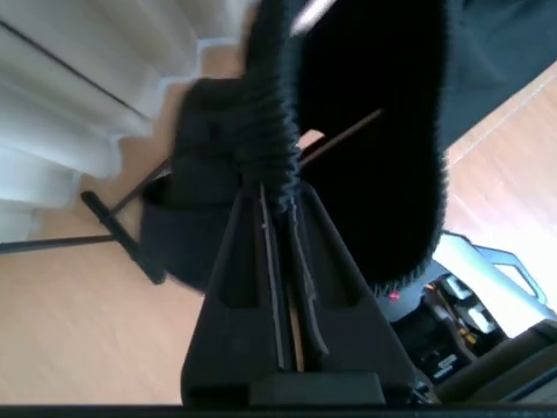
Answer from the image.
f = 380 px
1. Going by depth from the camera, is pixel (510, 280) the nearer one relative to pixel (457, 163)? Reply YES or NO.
YES.
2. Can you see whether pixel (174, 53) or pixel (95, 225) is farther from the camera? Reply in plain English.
Of pixel (174, 53) and pixel (95, 225), the more remote from the camera is pixel (95, 225).
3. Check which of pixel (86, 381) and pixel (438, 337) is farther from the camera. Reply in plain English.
Between pixel (86, 381) and pixel (438, 337), the more distant from the lens is pixel (86, 381).
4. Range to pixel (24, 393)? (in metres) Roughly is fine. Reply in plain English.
From the lens, pixel (24, 393) is about 1.3 metres away.
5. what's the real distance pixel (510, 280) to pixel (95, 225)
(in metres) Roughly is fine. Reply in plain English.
Pixel (510, 280) and pixel (95, 225) are 1.3 metres apart.
